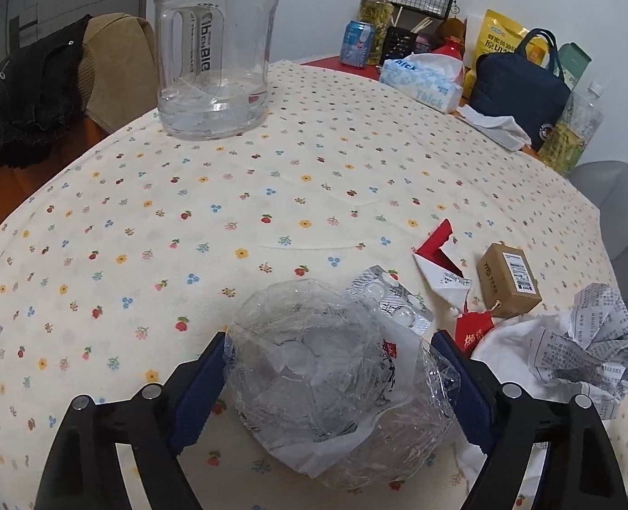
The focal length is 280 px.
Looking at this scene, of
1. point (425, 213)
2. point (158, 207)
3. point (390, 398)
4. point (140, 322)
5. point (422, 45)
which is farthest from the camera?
point (422, 45)

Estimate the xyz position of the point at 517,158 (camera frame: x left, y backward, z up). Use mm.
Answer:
(-338, -359, 164)

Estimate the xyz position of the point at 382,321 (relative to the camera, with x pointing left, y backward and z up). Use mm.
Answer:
(-24, -96, -23)

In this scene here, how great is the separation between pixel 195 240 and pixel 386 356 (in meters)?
0.132

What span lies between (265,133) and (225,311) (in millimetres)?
193

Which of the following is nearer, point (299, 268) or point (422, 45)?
point (299, 268)

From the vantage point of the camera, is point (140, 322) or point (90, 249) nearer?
point (140, 322)

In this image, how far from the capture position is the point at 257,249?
6.58 inches

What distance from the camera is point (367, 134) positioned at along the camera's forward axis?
0.288 meters

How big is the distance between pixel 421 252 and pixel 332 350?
11.6cm

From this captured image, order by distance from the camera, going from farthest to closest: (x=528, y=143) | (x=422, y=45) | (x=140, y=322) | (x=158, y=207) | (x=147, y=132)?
(x=422, y=45)
(x=528, y=143)
(x=147, y=132)
(x=158, y=207)
(x=140, y=322)

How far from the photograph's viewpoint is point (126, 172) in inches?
7.84

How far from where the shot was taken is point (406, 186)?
0.768 feet

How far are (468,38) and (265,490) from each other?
99.7 cm

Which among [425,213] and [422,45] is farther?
[422,45]

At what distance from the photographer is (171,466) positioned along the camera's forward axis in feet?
0.140

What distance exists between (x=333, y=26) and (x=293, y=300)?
38.96 inches

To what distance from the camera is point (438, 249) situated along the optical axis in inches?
6.97

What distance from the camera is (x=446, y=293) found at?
0.482 ft

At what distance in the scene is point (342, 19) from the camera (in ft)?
2.229

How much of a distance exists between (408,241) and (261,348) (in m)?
0.135

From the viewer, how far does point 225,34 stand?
175 mm

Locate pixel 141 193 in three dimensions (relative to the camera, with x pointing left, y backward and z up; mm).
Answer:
(135, -185, 48)
